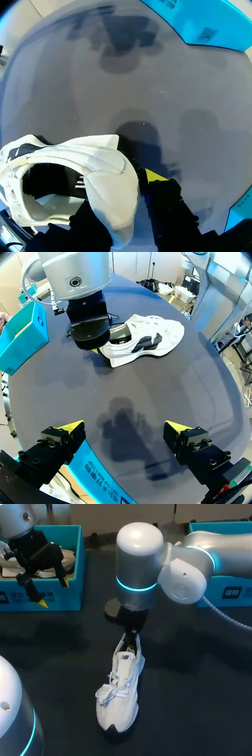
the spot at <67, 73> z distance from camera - 16.7 cm
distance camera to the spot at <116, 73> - 15.9 cm
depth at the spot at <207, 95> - 14.7 cm
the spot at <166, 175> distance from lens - 14.4 cm
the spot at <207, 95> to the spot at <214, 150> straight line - 9.6 cm
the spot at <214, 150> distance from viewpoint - 14.0 cm
